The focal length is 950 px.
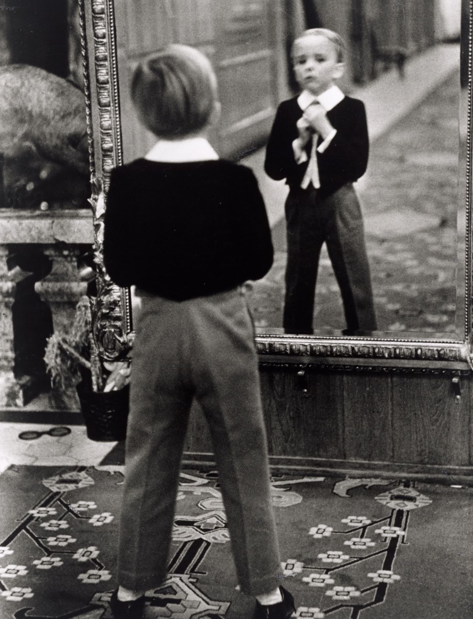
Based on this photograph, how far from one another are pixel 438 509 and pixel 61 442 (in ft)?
5.44

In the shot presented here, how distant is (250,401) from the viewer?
2.62 meters

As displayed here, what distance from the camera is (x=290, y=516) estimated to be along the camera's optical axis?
11.3ft

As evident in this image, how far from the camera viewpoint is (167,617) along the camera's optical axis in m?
2.83

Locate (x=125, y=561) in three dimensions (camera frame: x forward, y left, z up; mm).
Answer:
(2746, 322, -730)

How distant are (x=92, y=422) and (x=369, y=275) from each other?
1.40 metres

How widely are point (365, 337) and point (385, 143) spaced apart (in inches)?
29.2

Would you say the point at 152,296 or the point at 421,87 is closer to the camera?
the point at 152,296

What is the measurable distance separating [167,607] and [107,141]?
1.78m

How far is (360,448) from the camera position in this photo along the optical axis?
380 centimetres

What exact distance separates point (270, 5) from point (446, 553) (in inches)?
78.1

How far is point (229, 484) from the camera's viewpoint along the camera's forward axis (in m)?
2.66

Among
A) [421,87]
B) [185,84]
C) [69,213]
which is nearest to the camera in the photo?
[185,84]

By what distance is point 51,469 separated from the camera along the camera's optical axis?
3.92m

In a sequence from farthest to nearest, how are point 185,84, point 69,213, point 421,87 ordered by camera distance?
point 69,213 > point 421,87 > point 185,84

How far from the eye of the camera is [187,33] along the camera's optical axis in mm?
3440

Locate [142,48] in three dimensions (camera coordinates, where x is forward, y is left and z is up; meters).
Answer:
(3.56, 0.35, 0.98)

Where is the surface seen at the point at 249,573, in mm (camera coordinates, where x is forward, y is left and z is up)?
(2690, -36, -751)

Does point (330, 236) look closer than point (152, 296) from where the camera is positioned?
No

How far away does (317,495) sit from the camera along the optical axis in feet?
11.9

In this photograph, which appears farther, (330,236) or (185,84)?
(330,236)

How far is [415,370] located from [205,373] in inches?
52.4

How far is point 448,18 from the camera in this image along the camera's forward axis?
328 cm
